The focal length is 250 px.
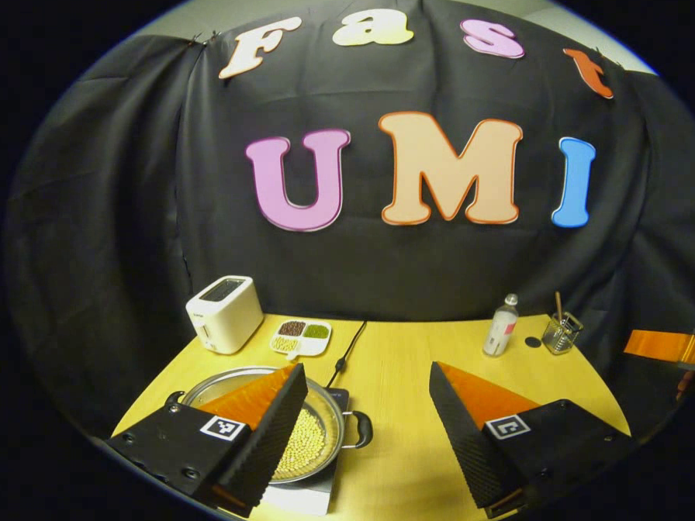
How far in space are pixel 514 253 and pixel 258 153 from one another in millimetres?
748

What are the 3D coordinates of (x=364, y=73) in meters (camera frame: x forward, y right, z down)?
(0.439, 0.029, -0.519)

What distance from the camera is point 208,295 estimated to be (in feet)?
1.94

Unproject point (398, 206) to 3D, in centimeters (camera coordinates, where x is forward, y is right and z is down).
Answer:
(54.6, 11.5, -14.0)

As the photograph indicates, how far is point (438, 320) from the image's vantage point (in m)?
0.68

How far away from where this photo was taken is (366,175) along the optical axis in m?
0.55

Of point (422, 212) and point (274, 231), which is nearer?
point (422, 212)

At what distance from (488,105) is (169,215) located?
1027 millimetres

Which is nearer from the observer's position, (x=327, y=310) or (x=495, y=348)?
(x=495, y=348)

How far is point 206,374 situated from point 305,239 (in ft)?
1.60

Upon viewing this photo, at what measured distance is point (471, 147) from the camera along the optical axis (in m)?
0.45

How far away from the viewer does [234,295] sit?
0.60 m

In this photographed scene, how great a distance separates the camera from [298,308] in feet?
2.42

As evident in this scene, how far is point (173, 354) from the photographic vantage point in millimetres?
739

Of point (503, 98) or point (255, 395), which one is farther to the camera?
point (503, 98)

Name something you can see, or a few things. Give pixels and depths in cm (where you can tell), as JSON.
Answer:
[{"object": "table", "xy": [406, 364], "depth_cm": 53.2}, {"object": "bottle", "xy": [501, 326], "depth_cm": 46.5}, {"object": "white toaster", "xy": [224, 313], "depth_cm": 54.7}, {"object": "glass holder", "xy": [560, 332]}, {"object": "divided dish", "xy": [302, 336], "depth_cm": 63.9}, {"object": "pot", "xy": [321, 433]}]

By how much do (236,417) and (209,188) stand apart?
762mm

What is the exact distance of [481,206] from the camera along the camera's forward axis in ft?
1.65
